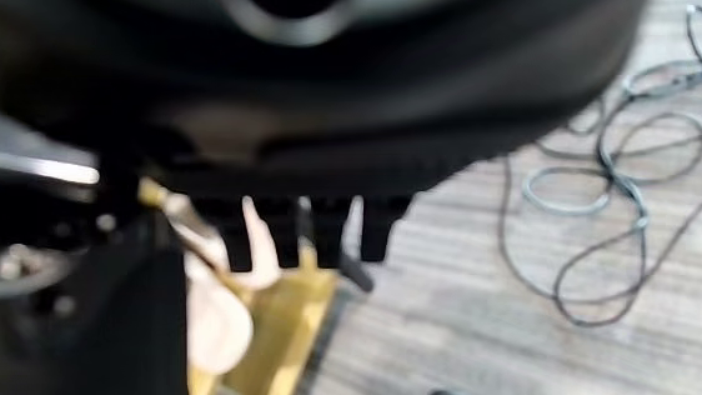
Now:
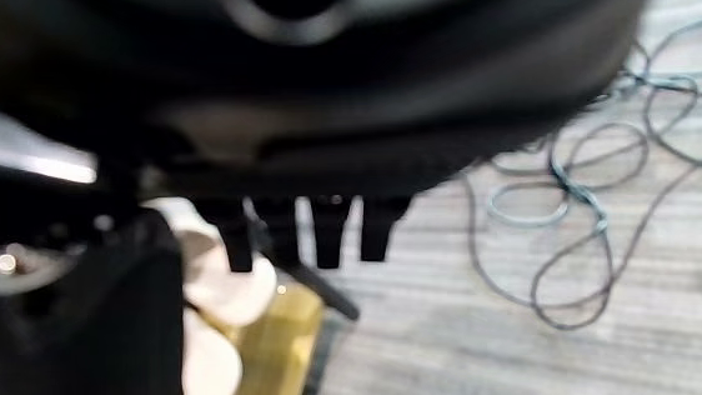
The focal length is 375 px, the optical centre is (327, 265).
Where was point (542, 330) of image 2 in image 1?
[559, 324]
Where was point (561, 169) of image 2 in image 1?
[608, 157]
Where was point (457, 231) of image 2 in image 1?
[488, 211]
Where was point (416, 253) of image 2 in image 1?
[441, 229]
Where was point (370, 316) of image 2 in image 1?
[384, 290]
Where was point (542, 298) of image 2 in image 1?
[565, 291]
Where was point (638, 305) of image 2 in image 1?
[664, 311]
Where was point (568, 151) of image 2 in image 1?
[620, 138]
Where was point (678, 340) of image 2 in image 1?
[698, 351]
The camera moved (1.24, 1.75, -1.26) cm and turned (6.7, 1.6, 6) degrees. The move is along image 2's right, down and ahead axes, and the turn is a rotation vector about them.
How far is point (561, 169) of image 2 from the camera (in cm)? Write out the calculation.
Match in image 1: (608, 157)
Lens distortion: small
With the camera's turn undone = (608, 157) rotated by (-6.7, -1.6, -6) degrees = (574, 178)
Shift in x = 574 − 561 = 13 px
Pixels from centre = 574 − 327 = 247 px
Depth = (focal length × move right − pixels from centre × move ahead) / shift = (375 × 1.24 − 247 × (-1.26)) / 13 = (465 − (-311.22)) / 13 = 776.22 / 13 = 59.7 cm
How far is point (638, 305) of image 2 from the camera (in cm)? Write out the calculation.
Match in image 1: (664, 311)
Lens distortion: small
With the camera's turn undone = (664, 311) rotated by (-6.7, -1.6, -6) degrees = (656, 320)
Shift in x = 656 − 638 = 18 px
Pixels from centre = 656 − 327 = 329 px
Depth = (focal length × move right − pixels from centre × move ahead) / shift = (375 × 1.24 − 329 × (-1.26)) / 18 = (465 − (-414.54)) / 18 = 879.54 / 18 = 48.9 cm
